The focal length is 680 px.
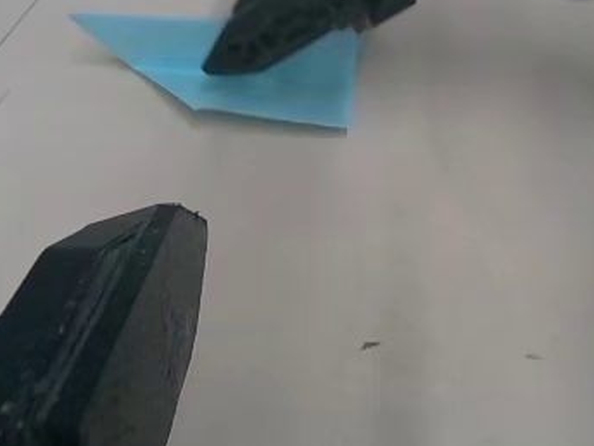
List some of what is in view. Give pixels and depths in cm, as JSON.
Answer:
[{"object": "paper airplane", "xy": [306, 89], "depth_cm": 34.0}]

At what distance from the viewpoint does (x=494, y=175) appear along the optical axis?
0.31 metres

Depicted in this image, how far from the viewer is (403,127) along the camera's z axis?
0.33 meters

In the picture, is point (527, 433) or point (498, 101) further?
point (498, 101)

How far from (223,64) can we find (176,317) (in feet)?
0.83

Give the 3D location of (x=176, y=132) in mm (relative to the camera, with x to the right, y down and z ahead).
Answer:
(-57, -44, 333)

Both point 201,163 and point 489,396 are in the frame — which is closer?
point 489,396

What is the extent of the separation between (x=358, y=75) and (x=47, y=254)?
0.959 ft

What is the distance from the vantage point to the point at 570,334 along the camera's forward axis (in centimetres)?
25.4

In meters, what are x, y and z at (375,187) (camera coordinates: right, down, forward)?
(0.036, -0.016, 0.305)

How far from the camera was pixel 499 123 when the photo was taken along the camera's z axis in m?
0.33

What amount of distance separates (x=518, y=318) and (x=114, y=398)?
220 millimetres

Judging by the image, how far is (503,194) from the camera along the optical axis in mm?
300

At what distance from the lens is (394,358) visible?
25.3 cm

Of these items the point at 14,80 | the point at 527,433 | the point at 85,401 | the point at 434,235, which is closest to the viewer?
the point at 85,401

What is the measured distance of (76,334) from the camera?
65mm

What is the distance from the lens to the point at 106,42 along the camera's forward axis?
1.155ft

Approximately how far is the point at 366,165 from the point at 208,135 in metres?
0.08
